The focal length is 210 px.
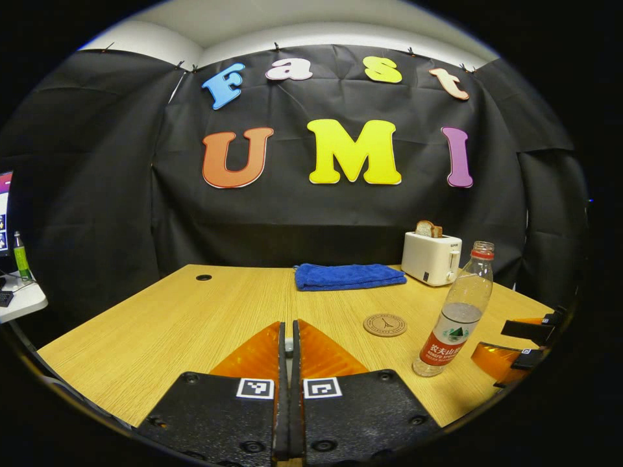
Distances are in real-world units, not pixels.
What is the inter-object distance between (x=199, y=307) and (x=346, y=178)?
2.098 ft

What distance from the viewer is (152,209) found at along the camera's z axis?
2.326 ft

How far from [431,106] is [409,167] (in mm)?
443

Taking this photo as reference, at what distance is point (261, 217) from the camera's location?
2.349 feet

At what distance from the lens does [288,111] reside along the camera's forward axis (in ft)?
2.32

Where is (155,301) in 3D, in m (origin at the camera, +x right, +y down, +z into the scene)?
(-0.374, 0.188, 0.372)

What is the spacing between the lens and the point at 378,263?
29.02 inches

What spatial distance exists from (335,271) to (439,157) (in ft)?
2.15

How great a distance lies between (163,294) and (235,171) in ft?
1.82

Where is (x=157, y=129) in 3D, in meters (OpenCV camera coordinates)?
(-0.724, -0.591, 0.671)

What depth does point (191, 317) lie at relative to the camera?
339 millimetres

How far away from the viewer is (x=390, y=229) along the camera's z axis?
27.96 inches

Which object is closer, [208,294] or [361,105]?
[208,294]

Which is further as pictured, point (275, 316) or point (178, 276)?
point (178, 276)

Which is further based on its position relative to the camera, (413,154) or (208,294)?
(413,154)

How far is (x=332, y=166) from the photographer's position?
0.70 metres

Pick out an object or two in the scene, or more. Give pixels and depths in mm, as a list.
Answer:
- coaster (385,325): 347 mm

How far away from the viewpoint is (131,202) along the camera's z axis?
60.0cm
